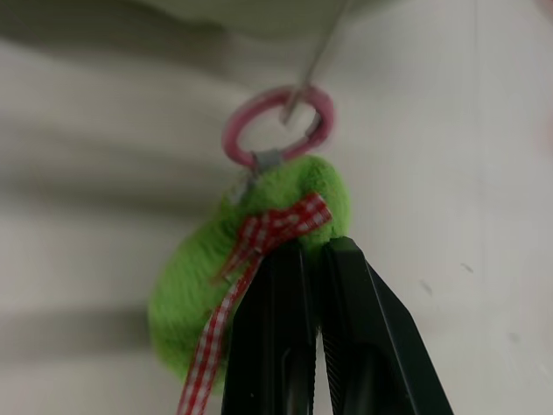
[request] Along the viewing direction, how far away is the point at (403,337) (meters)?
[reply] 0.063 m
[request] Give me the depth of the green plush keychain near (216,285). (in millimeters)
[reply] 87 mm
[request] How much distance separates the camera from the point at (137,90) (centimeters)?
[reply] 10.5 cm
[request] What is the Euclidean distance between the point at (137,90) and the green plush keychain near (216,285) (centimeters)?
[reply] 6.4 cm
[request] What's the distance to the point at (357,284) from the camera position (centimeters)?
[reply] 6.9 cm
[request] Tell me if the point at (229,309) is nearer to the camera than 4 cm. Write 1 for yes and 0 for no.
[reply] 0
